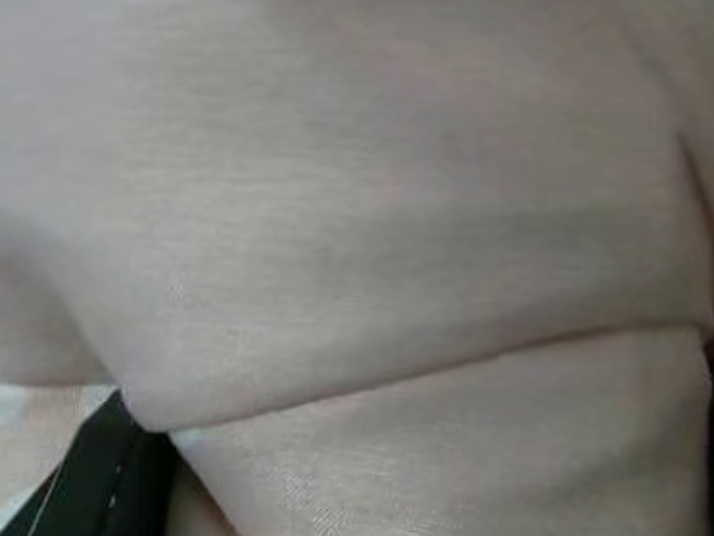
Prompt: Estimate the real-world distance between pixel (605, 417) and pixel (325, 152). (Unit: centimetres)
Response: 3.6 cm

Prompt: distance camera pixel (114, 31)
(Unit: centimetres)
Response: 6.5 cm

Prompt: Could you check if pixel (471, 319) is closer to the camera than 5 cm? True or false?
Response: False

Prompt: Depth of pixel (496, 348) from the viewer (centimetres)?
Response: 6.9 cm

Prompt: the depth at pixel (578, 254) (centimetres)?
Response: 6.9 cm

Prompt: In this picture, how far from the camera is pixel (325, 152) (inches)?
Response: 2.5 in

